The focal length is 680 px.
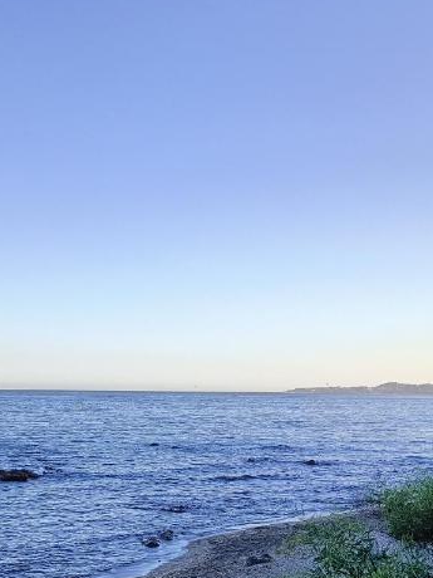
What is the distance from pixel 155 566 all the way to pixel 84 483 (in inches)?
829

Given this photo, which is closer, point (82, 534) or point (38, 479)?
point (82, 534)

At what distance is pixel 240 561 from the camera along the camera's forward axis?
2357 centimetres

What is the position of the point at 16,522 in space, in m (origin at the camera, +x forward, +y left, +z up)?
(30.24, 9.31, -10.90)

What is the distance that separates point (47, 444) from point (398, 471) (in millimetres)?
37806

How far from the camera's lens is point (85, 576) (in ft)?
72.6

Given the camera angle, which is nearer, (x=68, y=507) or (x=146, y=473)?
(x=68, y=507)

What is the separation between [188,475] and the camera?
48810 mm

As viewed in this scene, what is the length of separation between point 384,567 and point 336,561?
672 millimetres

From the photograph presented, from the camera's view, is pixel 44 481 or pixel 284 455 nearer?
pixel 44 481

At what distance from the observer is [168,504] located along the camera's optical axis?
3660 centimetres

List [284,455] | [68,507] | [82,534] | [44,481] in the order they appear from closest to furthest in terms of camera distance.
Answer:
[82,534] < [68,507] < [44,481] < [284,455]

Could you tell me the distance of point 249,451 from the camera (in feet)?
219

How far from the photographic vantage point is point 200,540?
91.2 feet

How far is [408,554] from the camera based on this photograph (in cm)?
1092

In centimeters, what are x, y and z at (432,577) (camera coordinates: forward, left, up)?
(1007, -327, -439)

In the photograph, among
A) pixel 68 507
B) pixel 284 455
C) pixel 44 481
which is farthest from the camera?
pixel 284 455

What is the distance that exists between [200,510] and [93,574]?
13.5 metres

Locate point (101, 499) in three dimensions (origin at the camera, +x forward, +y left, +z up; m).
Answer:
(37.28, 6.56, -12.02)

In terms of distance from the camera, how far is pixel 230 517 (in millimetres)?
33841

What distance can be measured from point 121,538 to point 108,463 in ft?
89.5

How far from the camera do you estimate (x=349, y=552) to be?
986 centimetres

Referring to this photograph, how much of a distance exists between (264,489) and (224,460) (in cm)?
1638
